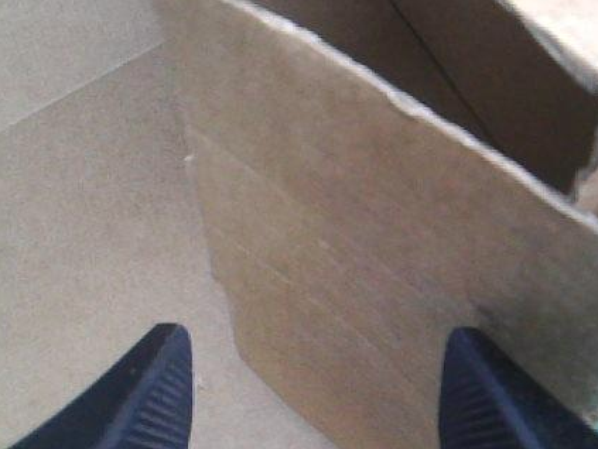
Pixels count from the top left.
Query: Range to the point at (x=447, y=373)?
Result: ~11.7 cm
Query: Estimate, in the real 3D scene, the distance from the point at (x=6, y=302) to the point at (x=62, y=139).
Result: ~9.7 cm
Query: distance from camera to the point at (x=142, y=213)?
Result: ~35.8 cm
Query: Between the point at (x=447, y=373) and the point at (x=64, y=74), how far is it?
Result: ~36.2 cm
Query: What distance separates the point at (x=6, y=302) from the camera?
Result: ~35.8 cm
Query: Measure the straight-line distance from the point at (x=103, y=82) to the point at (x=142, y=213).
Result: ~9.7 cm
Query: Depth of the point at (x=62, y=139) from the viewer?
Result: ~39.6 cm
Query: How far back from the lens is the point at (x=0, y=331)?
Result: ~35.2 cm
